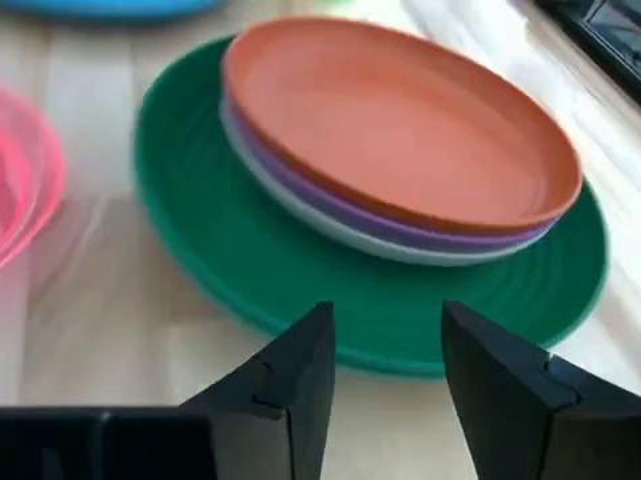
**Question:** Estimate the distance between the camera and the purple plate located at (331, 200). Report lengths in centimeters. No need to be exact.
**Answer:** 18

**Question:** Estimate the distance between the camera and the spot at pixel (529, 272). Report lengths in centimeters. No need to be exact.
**Answer:** 23

**Question:** Estimate the distance between the camera and the spot at pixel (330, 78). Report lengths in centimeters. No need to be exact.
**Answer:** 26

**Question:** Estimate the distance between the camera and the spot at pixel (306, 343). Report lengths in centimeters. No need to be exact.
**Answer:** 8

